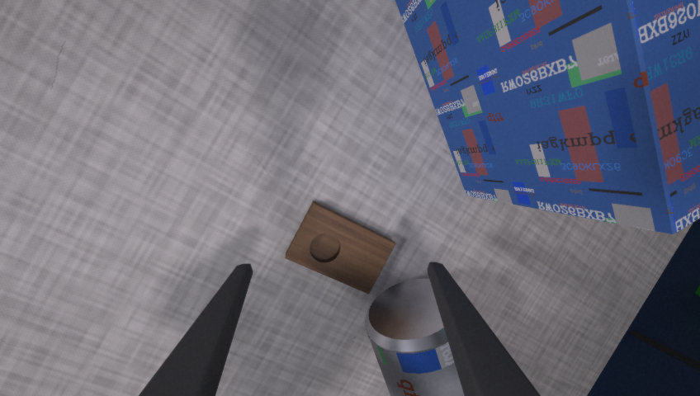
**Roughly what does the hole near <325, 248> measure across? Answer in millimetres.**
approx. 21mm

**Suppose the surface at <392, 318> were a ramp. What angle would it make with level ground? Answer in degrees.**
approx. 90°

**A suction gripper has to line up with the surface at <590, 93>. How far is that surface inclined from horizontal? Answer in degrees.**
approx. 90°

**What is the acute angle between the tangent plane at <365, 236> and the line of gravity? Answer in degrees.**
approx. 90°

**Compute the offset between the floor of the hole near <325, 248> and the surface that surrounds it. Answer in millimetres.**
approx. 6mm

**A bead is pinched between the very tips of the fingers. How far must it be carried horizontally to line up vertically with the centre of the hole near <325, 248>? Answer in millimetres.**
approx. 5mm

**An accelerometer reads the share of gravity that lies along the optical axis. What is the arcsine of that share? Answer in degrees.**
approx. 77°

